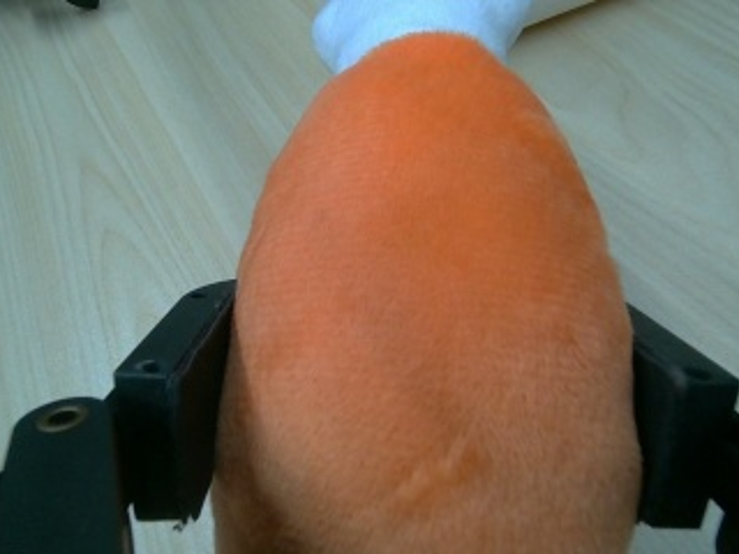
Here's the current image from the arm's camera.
The spot at (x=700, y=26) or the spot at (x=735, y=472): which one is farther away from the camera? The spot at (x=700, y=26)
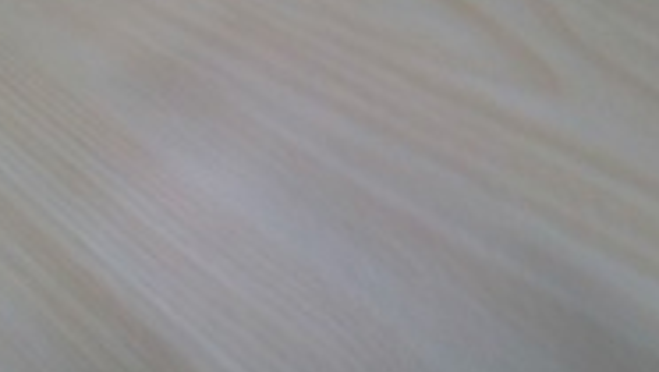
The spot at (x=600, y=370) or the spot at (x=497, y=196): which one is farther away from the camera? The spot at (x=497, y=196)
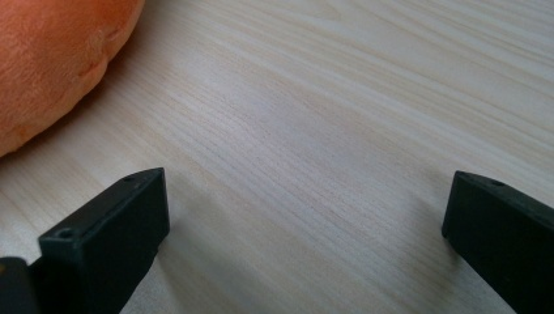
The spot at (x=316, y=35) or the spot at (x=154, y=196): which one is farther away from the camera? The spot at (x=316, y=35)
